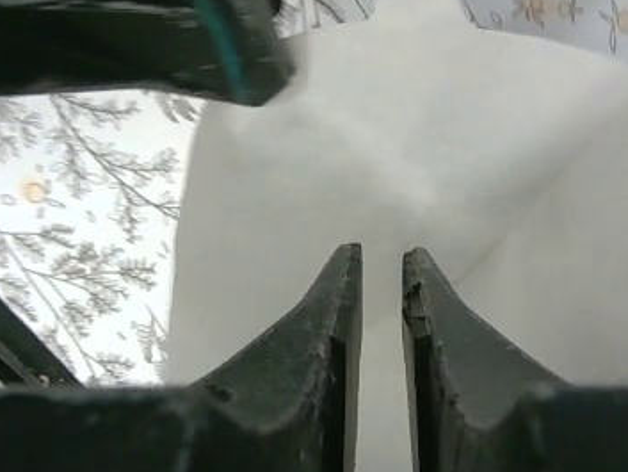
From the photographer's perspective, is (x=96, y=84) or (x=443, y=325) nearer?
(x=443, y=325)

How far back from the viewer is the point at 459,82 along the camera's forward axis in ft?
0.48

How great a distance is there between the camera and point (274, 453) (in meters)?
0.05

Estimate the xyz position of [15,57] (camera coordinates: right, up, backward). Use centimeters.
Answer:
(-4.5, 2.7, -10.9)

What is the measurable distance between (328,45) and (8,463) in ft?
0.40

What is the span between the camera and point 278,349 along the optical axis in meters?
0.09

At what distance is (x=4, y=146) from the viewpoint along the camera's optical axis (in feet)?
1.10

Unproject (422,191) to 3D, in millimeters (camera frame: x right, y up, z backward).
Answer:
(25, 10, -160)

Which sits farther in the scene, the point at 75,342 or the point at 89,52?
the point at 75,342

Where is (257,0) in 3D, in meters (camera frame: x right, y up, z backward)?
(-0.010, 0.040, -0.117)

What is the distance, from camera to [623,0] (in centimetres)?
28.4

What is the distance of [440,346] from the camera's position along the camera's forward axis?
0.299 ft

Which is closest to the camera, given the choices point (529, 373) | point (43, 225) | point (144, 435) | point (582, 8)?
point (144, 435)

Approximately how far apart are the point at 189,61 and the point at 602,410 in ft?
0.36

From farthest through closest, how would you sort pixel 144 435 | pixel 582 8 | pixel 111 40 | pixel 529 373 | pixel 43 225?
pixel 43 225 > pixel 582 8 > pixel 111 40 > pixel 529 373 > pixel 144 435

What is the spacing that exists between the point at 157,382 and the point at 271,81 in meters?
0.24

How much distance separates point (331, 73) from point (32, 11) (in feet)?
0.21

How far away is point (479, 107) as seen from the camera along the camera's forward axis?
14.8cm

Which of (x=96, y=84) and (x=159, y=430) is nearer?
(x=159, y=430)

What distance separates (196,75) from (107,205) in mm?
216

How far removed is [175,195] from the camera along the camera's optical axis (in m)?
0.33

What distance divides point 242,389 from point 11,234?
0.30 meters

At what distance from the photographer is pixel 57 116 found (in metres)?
0.33
